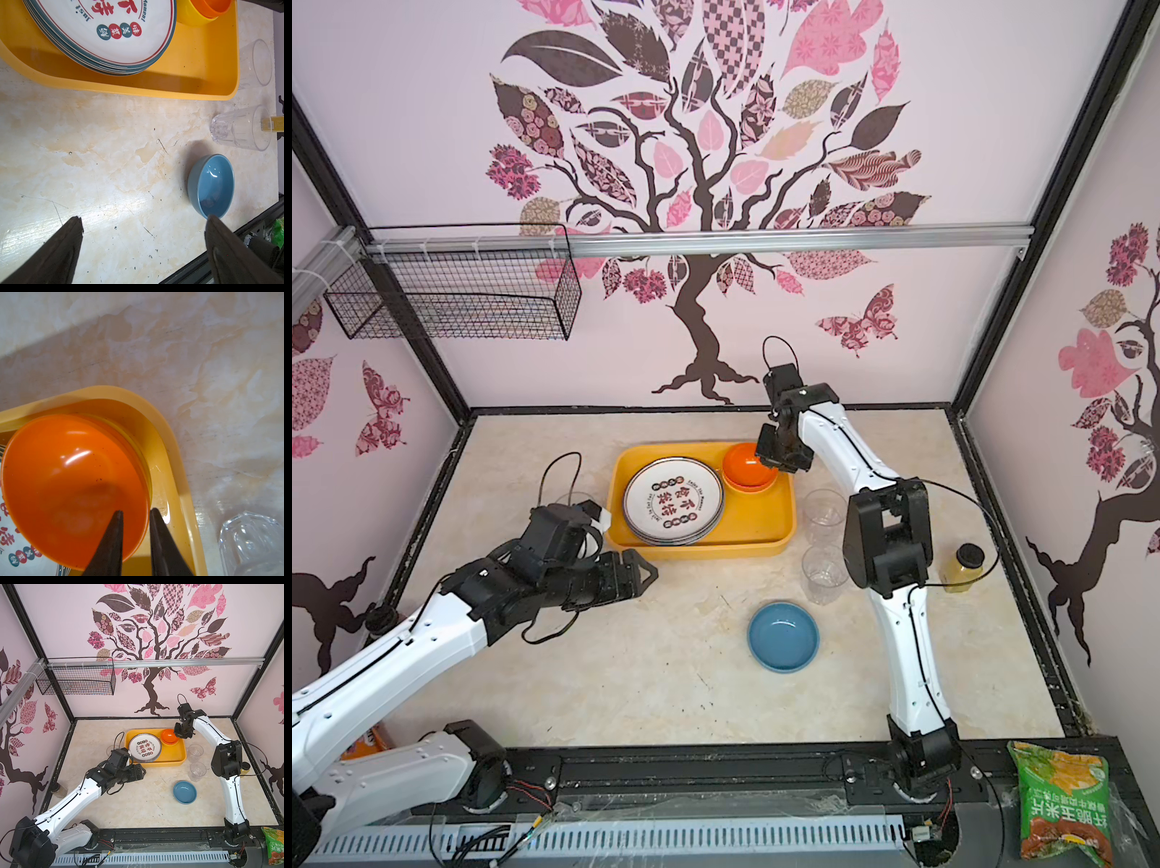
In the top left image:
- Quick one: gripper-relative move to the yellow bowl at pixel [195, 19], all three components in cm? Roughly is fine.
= right 9 / up 13 / forward 25
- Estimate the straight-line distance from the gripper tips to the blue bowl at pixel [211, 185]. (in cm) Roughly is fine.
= 29
